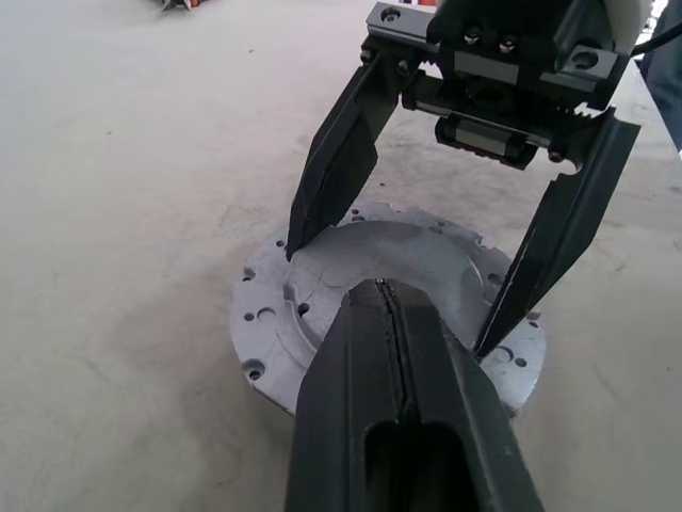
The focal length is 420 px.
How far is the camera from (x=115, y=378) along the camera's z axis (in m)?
0.139

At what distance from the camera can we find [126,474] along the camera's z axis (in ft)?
0.387

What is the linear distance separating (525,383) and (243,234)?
0.429 feet

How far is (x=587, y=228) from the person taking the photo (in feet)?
0.368

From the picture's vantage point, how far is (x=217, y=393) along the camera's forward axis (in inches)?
5.35

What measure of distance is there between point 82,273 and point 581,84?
18.8 centimetres

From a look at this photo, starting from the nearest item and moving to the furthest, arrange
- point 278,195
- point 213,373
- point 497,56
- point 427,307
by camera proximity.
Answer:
point 427,307
point 497,56
point 213,373
point 278,195

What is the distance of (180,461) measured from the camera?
0.396 ft

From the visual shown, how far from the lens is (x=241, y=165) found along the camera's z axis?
23.3 centimetres

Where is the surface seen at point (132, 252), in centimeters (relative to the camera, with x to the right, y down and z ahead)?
(-9.1, -0.3, 18.1)

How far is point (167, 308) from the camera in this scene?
0.526 ft

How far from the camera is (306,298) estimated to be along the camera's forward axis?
0.131m

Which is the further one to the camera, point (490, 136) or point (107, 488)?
point (490, 136)

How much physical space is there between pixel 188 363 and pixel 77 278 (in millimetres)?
66

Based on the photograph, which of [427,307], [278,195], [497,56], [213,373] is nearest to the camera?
[427,307]

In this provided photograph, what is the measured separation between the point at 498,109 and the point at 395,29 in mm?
43

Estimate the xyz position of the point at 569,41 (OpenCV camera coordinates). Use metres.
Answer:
(0.058, -0.056, 0.105)

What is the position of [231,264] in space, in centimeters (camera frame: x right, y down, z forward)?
(-4.6, 0.2, 17.8)

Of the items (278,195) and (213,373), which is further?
(278,195)

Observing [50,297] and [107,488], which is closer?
[107,488]

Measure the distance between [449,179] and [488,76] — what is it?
4.21 inches

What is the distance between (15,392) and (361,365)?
0.131m

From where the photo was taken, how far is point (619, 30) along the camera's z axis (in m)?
0.116
